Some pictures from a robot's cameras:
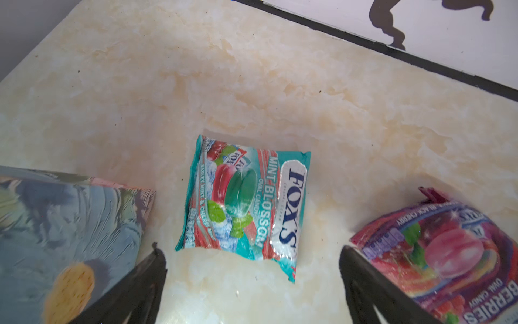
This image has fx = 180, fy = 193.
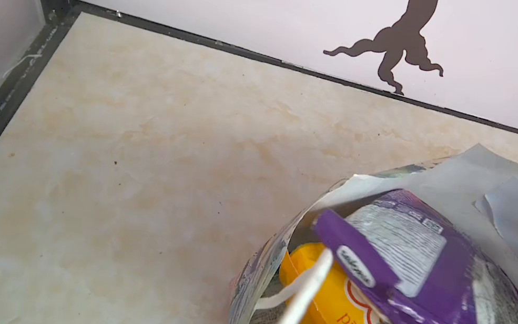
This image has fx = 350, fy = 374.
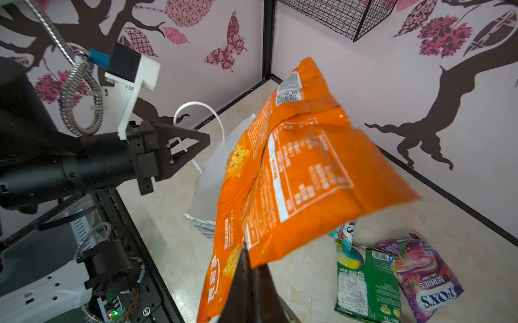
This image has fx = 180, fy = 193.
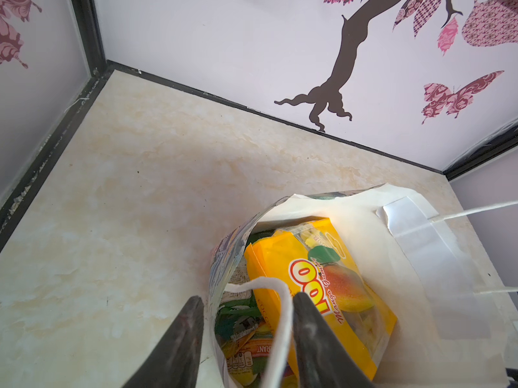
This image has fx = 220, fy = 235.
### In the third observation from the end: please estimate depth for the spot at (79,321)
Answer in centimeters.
Roughly 35.3cm from the viewpoint.

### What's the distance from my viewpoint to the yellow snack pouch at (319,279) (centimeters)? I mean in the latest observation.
I'd estimate 20.5cm.

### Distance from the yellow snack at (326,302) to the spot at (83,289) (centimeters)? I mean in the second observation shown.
Roughly 27.2cm.

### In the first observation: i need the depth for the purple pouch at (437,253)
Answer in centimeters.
The camera is 17.0cm from the purple pouch at (437,253).

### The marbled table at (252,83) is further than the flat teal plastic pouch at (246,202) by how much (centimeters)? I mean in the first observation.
Around 9.6cm, I think.

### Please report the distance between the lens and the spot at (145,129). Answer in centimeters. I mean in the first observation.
I'd estimate 27.8cm.

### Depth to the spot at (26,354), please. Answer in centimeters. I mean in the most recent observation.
About 24.8cm.

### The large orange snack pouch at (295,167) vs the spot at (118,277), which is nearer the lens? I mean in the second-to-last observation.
I'd say the large orange snack pouch at (295,167).

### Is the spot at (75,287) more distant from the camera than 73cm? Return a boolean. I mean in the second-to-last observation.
false

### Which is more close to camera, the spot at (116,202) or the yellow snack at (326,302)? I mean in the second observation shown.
The yellow snack at (326,302) is nearer.

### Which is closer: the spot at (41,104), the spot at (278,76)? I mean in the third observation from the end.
The spot at (41,104) is closer.

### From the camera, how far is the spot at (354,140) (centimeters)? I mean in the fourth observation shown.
Looks like 75.1cm.

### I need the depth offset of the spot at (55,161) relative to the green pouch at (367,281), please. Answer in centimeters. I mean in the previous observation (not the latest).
-22.2cm.

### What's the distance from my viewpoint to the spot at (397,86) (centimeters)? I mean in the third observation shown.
Around 50.8cm.

